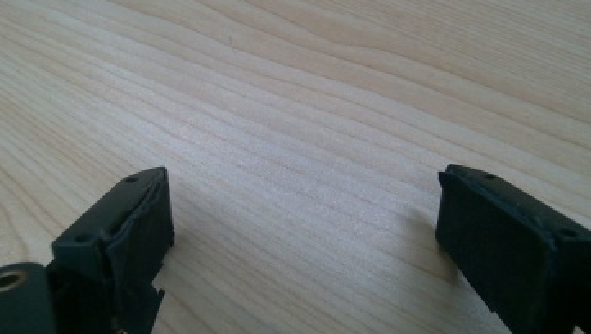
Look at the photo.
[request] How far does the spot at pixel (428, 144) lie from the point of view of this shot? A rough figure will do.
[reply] Depth: 12 cm.
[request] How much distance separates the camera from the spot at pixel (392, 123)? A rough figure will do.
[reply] Its depth is about 12 cm.
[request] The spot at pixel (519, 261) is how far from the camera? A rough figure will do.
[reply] The depth is 7 cm.
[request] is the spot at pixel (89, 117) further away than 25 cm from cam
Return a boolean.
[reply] false
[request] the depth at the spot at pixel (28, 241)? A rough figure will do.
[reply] It's about 10 cm away.
